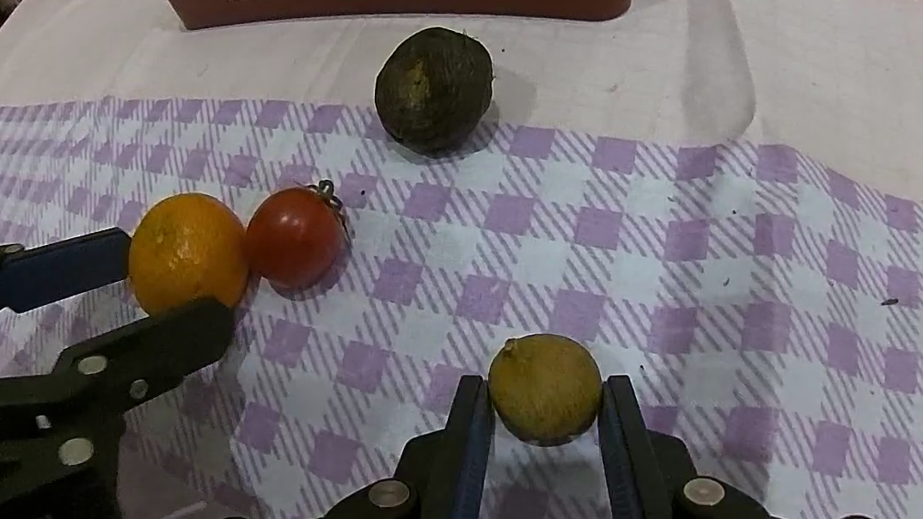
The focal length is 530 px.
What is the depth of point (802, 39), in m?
0.179
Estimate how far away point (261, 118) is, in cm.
18.0
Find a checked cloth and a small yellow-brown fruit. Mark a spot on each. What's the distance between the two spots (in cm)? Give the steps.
Checked cloth: pixel (847, 293), depth ≈ 13.2 cm
Small yellow-brown fruit: pixel (544, 387), depth ≈ 11.0 cm
Difference in the image plane ≈ 8.8 cm
Depth difference = 13.2 − 11.0 = 2.2 cm
Distance = √(difference in the image plane² + depth difference²) = √(8.8² + 2.2²) = 9.1 cm
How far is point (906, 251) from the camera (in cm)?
14.0
